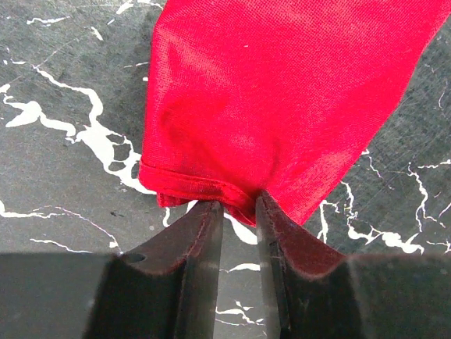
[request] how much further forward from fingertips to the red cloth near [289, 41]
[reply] Estimated 0.018 metres.
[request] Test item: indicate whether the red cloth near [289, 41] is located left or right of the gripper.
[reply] Looks like right.
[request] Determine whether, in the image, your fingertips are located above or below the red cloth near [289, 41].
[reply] The fingertips appear below the red cloth near [289, 41] in the image.
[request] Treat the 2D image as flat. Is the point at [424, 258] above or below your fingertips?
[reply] In the 2D image, the point at [424, 258] is below the fingertips.
